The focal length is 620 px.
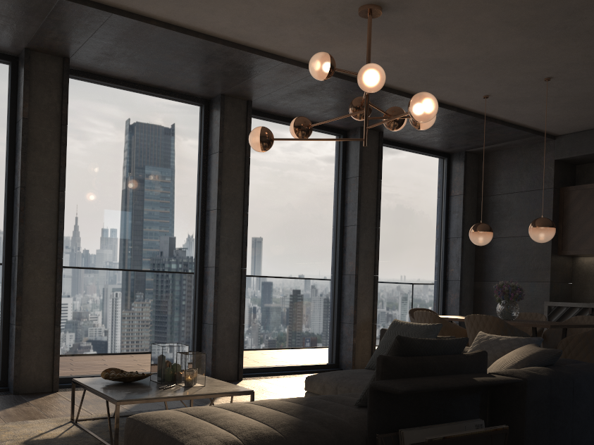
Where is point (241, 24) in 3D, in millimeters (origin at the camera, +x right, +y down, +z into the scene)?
(-437, -1537, 5078)

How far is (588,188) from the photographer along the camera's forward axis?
776 centimetres

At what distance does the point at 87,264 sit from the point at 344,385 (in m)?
2.99

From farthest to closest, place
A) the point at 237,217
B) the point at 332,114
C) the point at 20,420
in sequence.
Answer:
the point at 332,114, the point at 237,217, the point at 20,420

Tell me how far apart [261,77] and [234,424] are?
4.10 metres

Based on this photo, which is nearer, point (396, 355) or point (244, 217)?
point (396, 355)

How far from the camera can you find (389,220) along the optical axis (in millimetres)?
8332

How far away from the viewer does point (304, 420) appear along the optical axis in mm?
2907

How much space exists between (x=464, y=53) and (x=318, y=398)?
3443 mm

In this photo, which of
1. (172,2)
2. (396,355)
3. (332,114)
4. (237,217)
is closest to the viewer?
(396,355)

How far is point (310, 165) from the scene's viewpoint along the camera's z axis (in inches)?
301

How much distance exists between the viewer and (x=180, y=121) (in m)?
6.69

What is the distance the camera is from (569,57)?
217 inches

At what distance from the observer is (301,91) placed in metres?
6.51

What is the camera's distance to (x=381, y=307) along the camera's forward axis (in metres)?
8.16

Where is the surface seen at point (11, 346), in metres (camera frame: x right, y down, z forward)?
(-2.52, 1.09, 5.39)

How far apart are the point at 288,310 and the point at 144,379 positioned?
125 inches

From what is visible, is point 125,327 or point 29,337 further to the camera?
point 125,327

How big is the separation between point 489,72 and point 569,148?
2576mm

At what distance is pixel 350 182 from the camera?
25.6ft

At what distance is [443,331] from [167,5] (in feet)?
11.8

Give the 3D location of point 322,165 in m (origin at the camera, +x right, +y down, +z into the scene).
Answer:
(0.31, -0.69, 7.74)

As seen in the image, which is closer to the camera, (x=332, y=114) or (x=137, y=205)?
(x=137, y=205)
